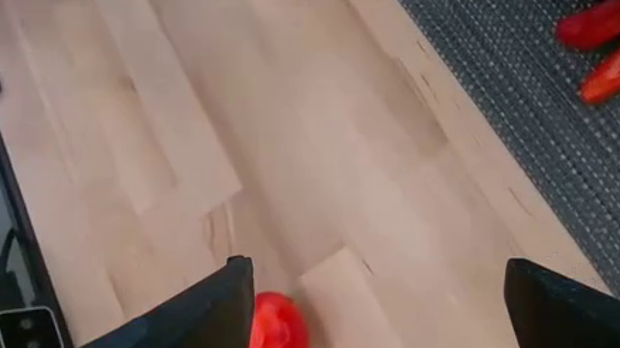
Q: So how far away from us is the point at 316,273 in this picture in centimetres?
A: 30.9 cm.
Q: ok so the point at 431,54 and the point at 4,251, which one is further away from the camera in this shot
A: The point at 4,251.
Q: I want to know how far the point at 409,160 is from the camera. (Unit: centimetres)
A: 29.8 cm.
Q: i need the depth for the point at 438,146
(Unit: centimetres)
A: 29.3 cm.
